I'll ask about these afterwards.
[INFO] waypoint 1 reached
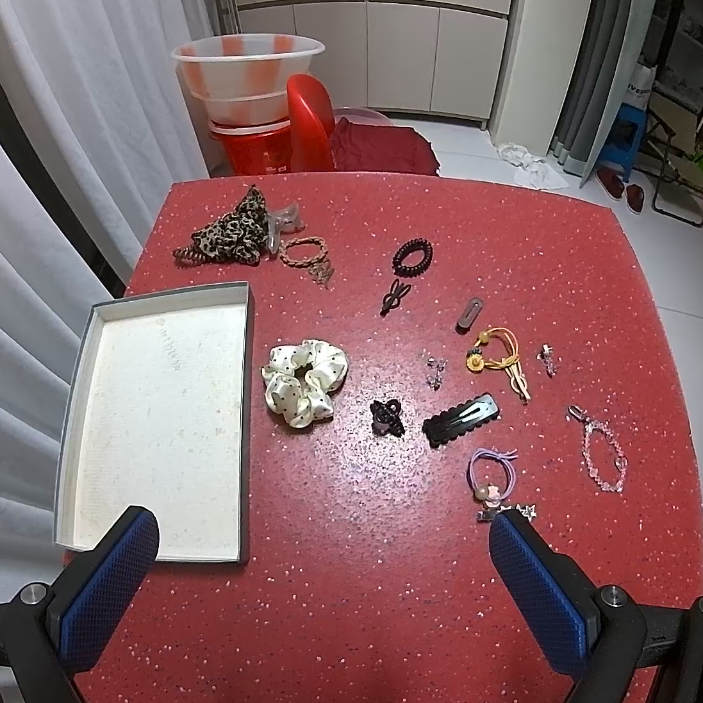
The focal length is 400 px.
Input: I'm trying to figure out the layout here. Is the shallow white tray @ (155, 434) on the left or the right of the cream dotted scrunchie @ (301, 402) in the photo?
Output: left
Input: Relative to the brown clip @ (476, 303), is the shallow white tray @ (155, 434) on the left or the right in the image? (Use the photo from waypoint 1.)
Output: left
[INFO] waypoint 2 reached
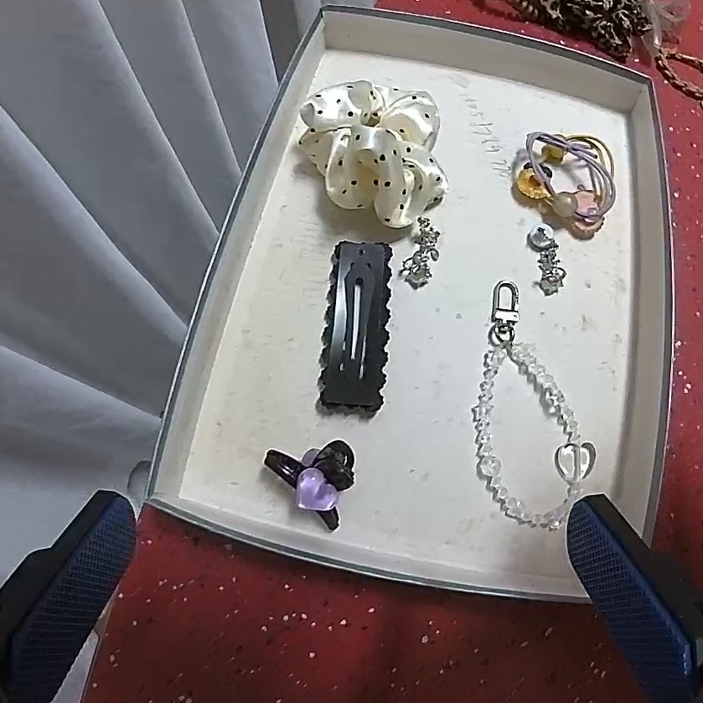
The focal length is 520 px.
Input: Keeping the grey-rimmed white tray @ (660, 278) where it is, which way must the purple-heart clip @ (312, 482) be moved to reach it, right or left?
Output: right
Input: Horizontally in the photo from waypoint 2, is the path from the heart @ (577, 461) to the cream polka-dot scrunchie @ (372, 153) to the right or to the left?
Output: left
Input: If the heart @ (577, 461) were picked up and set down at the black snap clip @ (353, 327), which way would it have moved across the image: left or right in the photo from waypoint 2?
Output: left
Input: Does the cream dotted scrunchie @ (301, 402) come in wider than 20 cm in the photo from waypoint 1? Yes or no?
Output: no
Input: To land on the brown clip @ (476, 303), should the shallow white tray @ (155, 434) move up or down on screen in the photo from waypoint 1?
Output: up
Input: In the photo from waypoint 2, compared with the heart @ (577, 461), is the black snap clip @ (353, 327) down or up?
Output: up
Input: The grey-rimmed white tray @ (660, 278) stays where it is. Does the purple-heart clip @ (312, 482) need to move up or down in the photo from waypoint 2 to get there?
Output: up
